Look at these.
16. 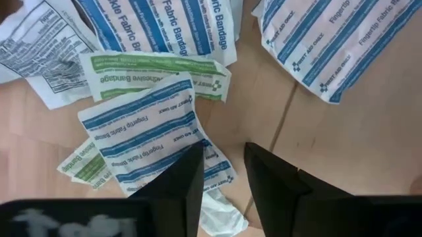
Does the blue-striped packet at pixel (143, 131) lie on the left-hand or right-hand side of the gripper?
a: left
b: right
a: left
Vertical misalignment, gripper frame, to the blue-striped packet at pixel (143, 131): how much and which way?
17 mm up.
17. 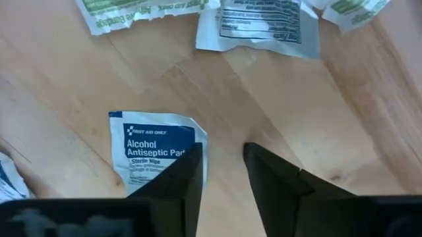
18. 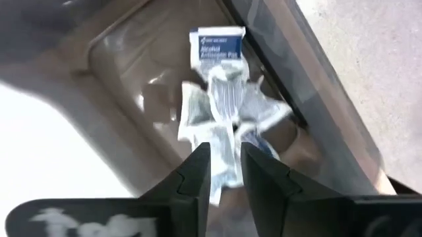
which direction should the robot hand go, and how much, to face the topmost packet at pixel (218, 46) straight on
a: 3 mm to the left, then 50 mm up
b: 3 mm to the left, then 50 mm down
a: 3 mm to the left, then 50 mm up
